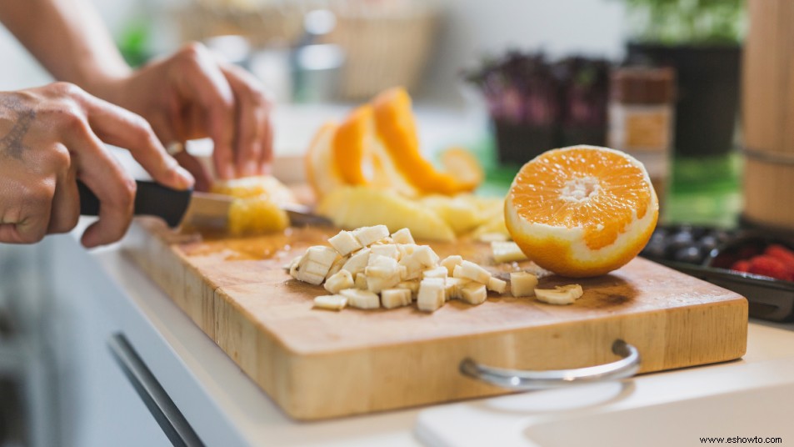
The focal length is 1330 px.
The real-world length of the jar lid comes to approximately 2in.
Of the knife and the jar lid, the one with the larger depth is the jar lid.
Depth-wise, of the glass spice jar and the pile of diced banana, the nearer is the pile of diced banana.
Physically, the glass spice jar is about 4in in length.
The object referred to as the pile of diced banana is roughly 6in long.
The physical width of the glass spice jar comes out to 2in.
